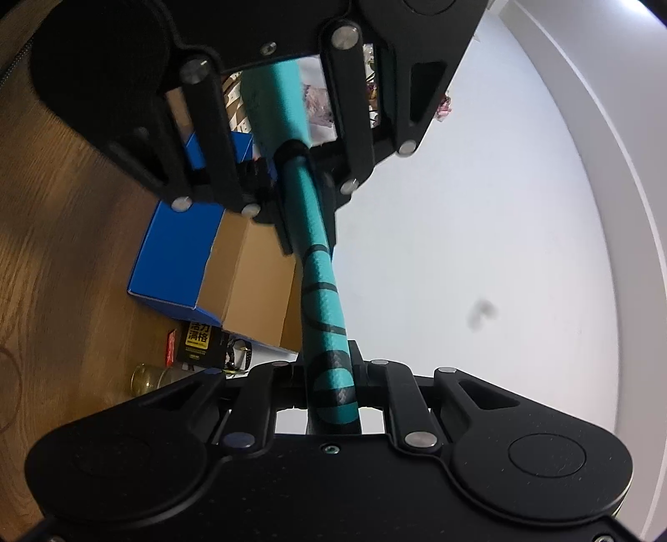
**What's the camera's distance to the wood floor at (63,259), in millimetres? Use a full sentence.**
The wood floor at (63,259) appears at a camera distance of 261 mm.

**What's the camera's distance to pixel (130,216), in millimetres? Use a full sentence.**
Pixel (130,216) appears at a camera distance of 411 mm.

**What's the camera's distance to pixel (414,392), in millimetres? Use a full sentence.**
Pixel (414,392) appears at a camera distance of 78 mm.

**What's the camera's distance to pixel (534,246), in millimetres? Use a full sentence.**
Pixel (534,246) appears at a camera distance of 1105 mm.

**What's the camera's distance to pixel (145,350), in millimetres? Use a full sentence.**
Pixel (145,350) appears at a camera distance of 487 mm.

